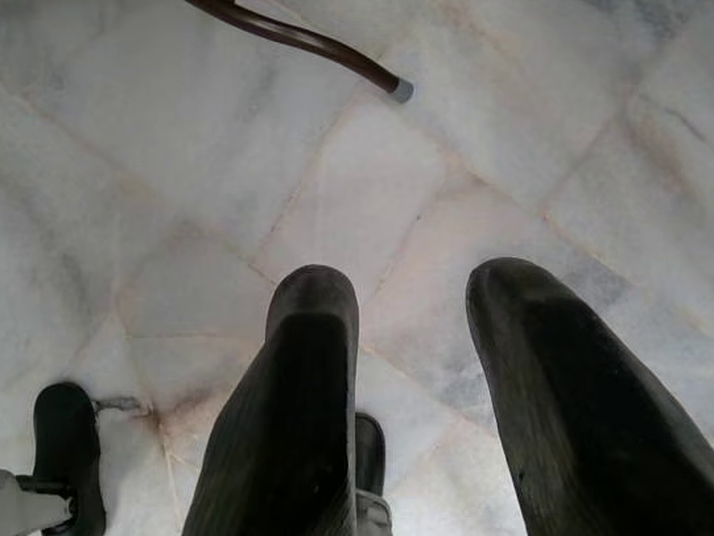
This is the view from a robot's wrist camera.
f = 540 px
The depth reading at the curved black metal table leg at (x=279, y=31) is 21.1 inches.
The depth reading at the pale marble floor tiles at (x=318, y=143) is 25.4 inches.
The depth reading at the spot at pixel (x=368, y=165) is 25.5 inches.
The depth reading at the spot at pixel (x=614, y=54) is 26.2 inches.
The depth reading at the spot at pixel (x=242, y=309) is 24.9 inches.
